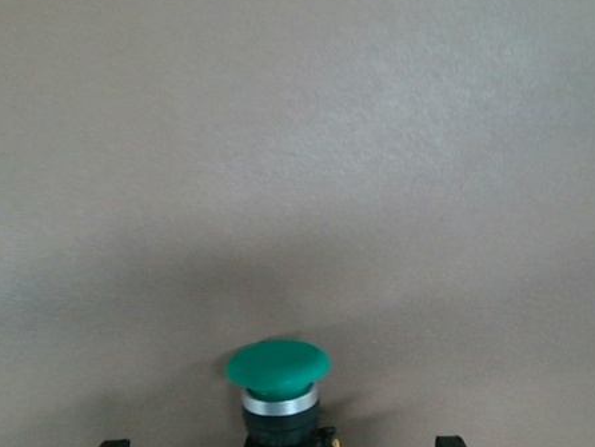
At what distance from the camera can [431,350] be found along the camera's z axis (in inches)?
8.21

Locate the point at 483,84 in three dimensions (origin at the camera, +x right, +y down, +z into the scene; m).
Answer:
(0.073, -0.054, 0.202)

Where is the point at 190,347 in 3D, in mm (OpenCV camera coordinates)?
(-44, 51, 211)

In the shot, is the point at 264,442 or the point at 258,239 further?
the point at 258,239

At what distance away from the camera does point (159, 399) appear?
0.212 meters

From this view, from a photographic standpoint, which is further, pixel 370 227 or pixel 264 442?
pixel 370 227

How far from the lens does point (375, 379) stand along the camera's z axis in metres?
0.210

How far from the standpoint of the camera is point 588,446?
209mm

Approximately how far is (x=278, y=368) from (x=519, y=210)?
0.114m

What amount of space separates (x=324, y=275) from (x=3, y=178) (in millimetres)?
132

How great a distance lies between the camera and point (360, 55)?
0.203m

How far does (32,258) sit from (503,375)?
19.9 cm

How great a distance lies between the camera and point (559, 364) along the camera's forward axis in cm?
20.8

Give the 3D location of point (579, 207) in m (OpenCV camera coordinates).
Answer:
(0.114, -0.006, 0.204)

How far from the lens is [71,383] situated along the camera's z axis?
0.696ft

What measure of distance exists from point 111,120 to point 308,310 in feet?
0.352

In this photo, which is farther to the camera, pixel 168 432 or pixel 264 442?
pixel 168 432

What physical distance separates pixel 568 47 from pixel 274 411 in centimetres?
17.9

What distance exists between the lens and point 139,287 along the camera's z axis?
0.687ft

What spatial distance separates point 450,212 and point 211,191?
9.5 cm

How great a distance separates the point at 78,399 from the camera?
0.212 metres
